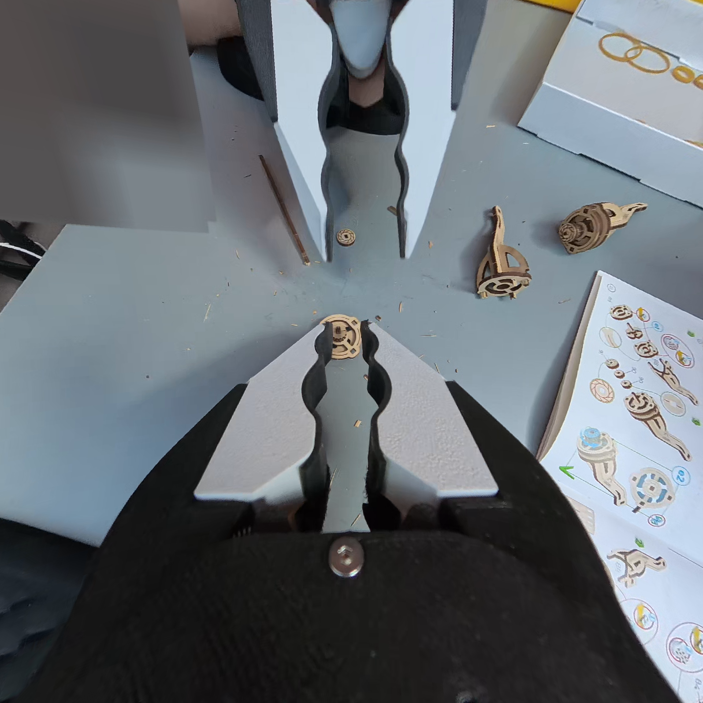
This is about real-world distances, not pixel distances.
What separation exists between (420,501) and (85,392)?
0.198m

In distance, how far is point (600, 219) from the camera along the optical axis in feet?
0.637

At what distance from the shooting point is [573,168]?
24.4 centimetres

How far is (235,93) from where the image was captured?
245 millimetres

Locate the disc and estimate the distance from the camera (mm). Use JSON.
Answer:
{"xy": [341, 337], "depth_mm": 177}

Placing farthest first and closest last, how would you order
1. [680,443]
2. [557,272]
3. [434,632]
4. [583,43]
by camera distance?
[583,43]
[557,272]
[680,443]
[434,632]

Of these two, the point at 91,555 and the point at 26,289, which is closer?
the point at 91,555

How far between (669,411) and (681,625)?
10.7cm

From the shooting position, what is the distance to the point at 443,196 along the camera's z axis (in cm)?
22.8

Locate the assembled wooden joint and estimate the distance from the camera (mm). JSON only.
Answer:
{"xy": [593, 226], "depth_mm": 200}

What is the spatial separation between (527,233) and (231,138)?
0.239 metres

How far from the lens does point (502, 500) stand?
0.205 feet

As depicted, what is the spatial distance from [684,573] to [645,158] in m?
0.282

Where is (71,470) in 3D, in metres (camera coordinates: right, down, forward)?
(-0.149, 0.063, 0.157)

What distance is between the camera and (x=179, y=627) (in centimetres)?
4.3

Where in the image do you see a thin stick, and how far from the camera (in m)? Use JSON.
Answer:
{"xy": [283, 209], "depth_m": 0.208}

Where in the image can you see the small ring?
(346,236)

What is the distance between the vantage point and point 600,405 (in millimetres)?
172

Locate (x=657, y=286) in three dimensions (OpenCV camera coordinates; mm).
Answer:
(223, -47, 215)

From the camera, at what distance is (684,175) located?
0.226 metres

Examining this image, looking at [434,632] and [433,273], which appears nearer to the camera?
[434,632]

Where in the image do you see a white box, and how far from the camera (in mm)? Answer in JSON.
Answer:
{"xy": [624, 87], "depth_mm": 277}
